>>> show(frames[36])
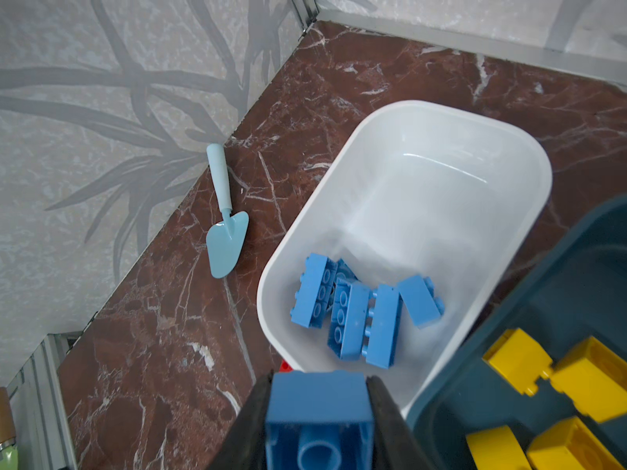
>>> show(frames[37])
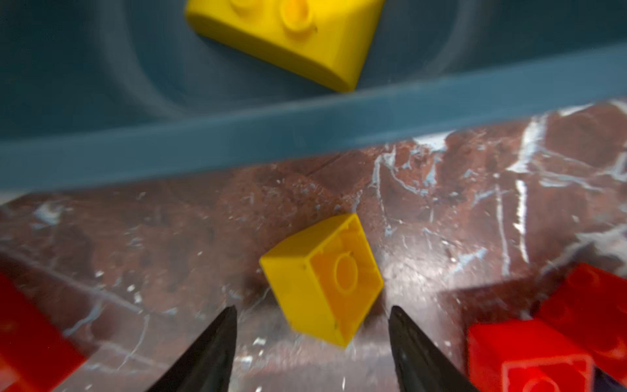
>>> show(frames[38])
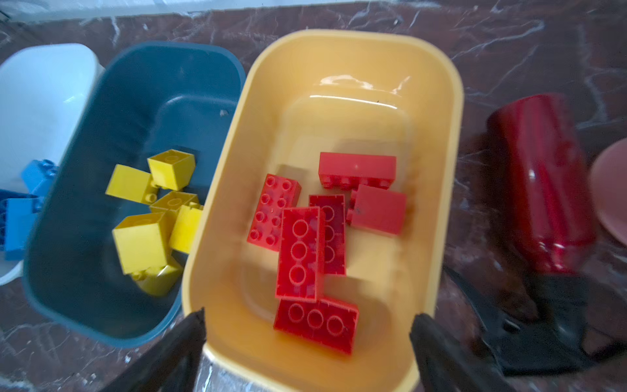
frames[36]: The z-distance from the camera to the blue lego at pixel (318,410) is eight centimetres.
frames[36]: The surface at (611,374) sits seventeen centimetres from the camera.
